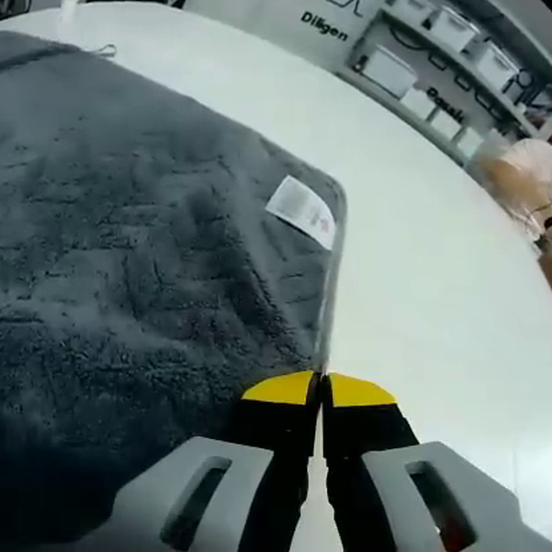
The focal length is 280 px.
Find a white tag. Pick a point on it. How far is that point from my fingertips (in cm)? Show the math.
Where the fingertips would meet: at (334, 359), depth ≈ 12.8 cm
White tag: at (293, 202), depth ≈ 18.7 cm
Ahead = object depth - fingertip depth = 18.7 - 12.8 = 5.9 cm
Right of the fingertips ≈ -2.3 cm
Down from the fingertips ≈ -8.3 cm
Straight-line distance = √(ahead² + right² + down²) = √(5.9² + (-2.3)² + (-8.3)²) = 10.4 cm
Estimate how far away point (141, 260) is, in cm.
11.1
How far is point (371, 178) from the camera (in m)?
0.311
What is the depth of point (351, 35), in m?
1.922
